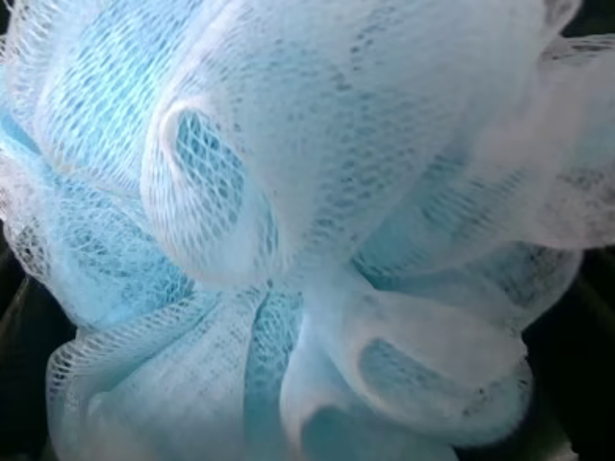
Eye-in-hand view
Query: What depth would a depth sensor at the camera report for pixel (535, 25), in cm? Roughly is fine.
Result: 7 cm
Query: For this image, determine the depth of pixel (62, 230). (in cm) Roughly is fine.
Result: 8 cm
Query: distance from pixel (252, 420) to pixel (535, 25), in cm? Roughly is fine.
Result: 7 cm
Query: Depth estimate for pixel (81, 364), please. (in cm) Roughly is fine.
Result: 8 cm
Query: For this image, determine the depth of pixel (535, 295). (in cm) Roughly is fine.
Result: 9 cm
